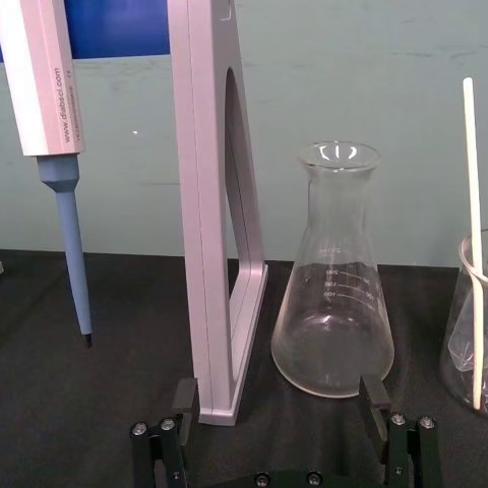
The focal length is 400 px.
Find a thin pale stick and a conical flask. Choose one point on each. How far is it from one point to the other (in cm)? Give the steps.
Thin pale stick: at (476, 224), depth: about 22.9 cm
Conical flask: at (332, 295), depth: about 22.4 cm
Offset across the image: about 9.3 cm
Depth offset = 22.9 - 22.4 = 0.5 cm
Distance = sqrt(offset across the image^2 + depth offset^2) = sqrt(9.3^2 + 0.5^2) = 9.3 cm
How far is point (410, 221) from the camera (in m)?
0.635
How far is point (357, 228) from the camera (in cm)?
21.8
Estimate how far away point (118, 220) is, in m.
0.735
